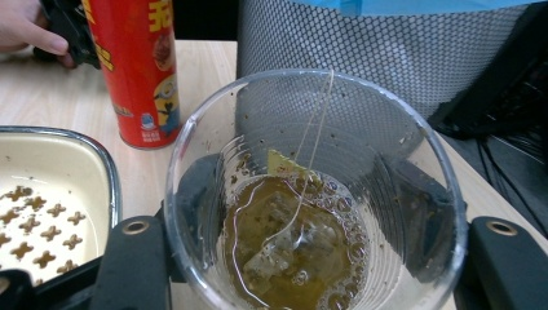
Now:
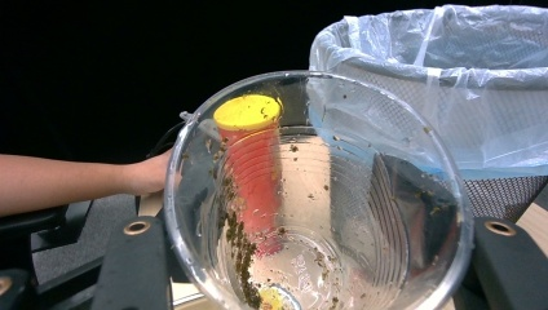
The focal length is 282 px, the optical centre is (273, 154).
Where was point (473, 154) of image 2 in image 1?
out of view
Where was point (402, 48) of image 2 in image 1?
out of view
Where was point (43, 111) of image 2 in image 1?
out of view
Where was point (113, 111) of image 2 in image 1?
out of view
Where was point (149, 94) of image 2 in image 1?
out of view
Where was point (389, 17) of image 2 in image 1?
out of view
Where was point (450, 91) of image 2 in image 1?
out of view
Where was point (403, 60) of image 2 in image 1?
out of view
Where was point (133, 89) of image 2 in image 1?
out of view
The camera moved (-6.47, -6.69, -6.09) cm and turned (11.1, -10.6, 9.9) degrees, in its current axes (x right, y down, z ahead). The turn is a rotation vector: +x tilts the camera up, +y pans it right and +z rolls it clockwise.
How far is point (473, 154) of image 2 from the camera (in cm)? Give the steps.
Same point in image 1: out of view, so can't triangulate
Depth by eye ≈ 18.1 cm
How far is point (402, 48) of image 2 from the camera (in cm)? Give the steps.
Same point in image 1: out of view, so can't triangulate
Depth by eye ≈ 34.1 cm
